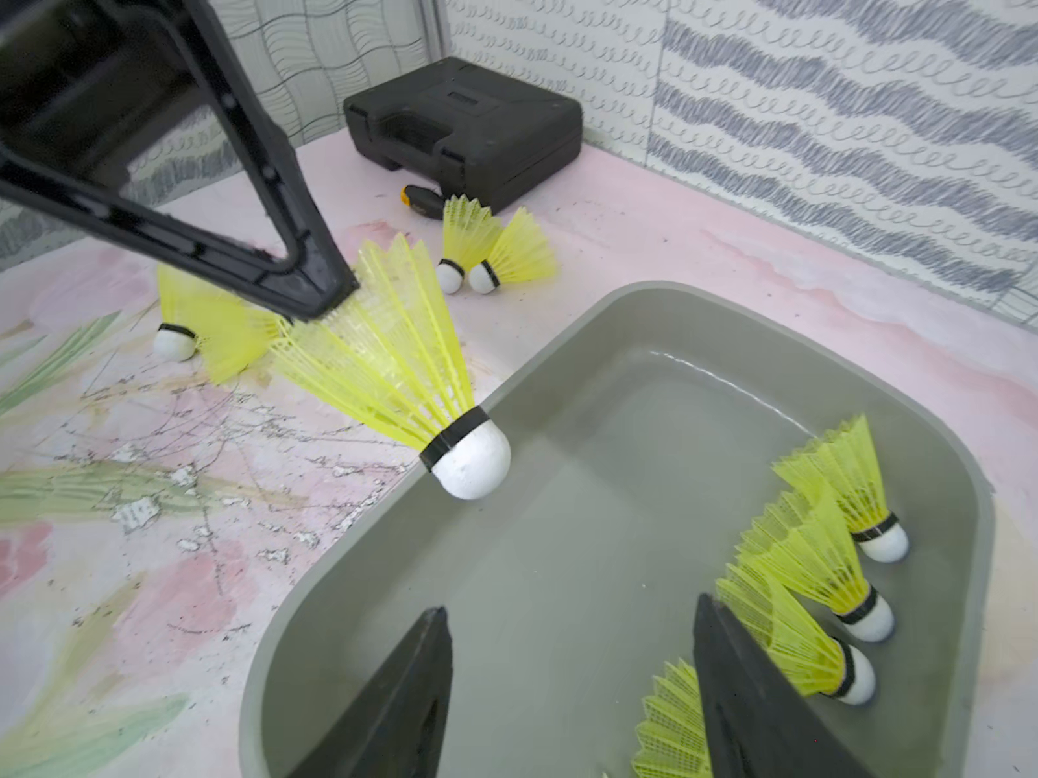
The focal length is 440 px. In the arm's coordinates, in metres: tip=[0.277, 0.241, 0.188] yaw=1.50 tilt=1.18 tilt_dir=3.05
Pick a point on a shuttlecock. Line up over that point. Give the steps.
Shuttlecock: at (836, 460)
Going straight down, the gripper lands at: (556, 717)
Offset right in the picture ≈ 0.162 m
Offset up in the picture ≈ 0.113 m
Picture right, in the arm's axes = (cos(yaw), sin(yaw)) = (cos(1.50), sin(1.50)) = (0.071, 0.997)
Picture up, in the arm's axes = (-sin(yaw), cos(yaw)) = (-0.997, 0.071)
Move = offset right × picture right + offset up × picture up = 0.162 × (0.071, 0.997) + 0.113 × (-0.997, 0.071) = (-0.101, 0.170) m
New position = tip + move = (0.277, 0.241) + (-0.101, 0.170) = (0.176, 0.411) m
Length of the move = √((-0.101)² + 0.170²) = 0.198 m
Lined up before moving (within 0.02 m)? 0.198 ≥ 0.02, so no
